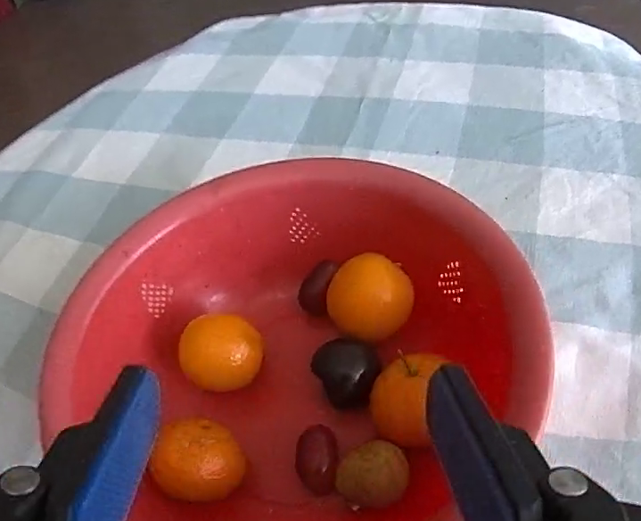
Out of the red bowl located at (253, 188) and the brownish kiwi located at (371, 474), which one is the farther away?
red bowl
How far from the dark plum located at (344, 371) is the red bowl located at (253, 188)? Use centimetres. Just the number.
9.9
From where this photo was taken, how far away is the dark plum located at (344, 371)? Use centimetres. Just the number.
22.5
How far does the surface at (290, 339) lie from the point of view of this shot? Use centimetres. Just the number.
26.4
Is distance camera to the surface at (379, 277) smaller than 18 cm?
No
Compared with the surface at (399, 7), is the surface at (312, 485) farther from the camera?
No
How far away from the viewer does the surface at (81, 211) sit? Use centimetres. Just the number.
36.1
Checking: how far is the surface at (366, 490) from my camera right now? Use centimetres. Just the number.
19.1
